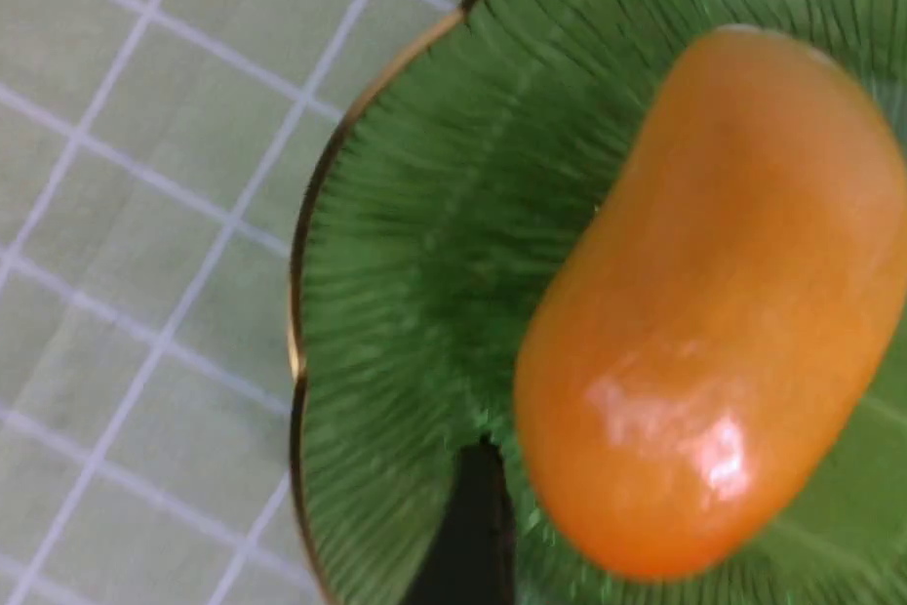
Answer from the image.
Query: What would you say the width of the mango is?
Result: 5.8 cm.
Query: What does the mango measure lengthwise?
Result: 10.2 cm.
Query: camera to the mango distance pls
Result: 15.3 cm.
